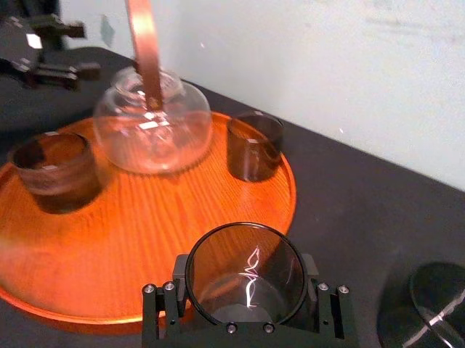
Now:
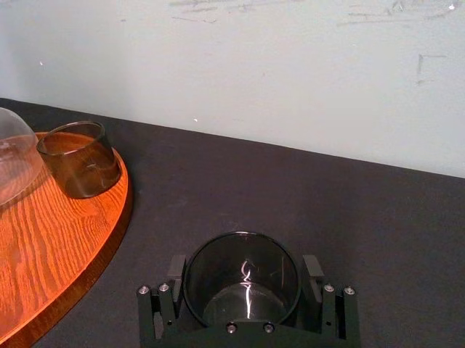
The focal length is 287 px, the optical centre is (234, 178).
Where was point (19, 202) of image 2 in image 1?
[191, 170]
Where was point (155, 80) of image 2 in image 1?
[315, 85]
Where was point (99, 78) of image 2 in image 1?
[256, 70]
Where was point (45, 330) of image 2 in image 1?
hidden
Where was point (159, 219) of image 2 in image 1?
[320, 220]
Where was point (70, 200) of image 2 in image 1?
[236, 179]
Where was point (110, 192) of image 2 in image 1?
[271, 182]
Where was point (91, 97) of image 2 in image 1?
[239, 85]
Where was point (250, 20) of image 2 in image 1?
[454, 53]
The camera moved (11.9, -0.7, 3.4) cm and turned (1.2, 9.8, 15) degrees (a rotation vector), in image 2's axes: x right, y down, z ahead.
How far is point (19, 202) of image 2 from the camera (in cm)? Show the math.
Match in image 1: (191, 170)
Lens distortion: small
Corrected for the turn = (191, 170) rotated by (-1.2, -9.8, -15) degrees = (140, 194)
Shift in x = 140 − 19 = 121 px
Pixels from centre = 140 − 234 = -94 px
Depth = (focal length × move right − pixels from centre × move ahead) ÷ shift = (287 × 11.9 − (-94) × 3.4) ÷ 121 = (3415.3 − (-319.6)) ÷ 121 = 3734.9 ÷ 121 = 30.9 cm
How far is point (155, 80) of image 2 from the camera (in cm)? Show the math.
Match in image 1: (315, 85)
Lens distortion: small
Corrected for the turn = (315, 85) rotated by (-1.2, -9.8, -15) degrees = (239, 83)
Shift in x = 239 − 155 = 84 px
Pixels from centre = 239 − 234 = 5 px
Depth = (focal length × move right − pixels from centre × move ahead) ÷ shift = (287 × 11.9 − 5 × 3.4) ÷ 84 = (3415.3 − 17) ÷ 84 = 3398.3 ÷ 84 = 40.5 cm
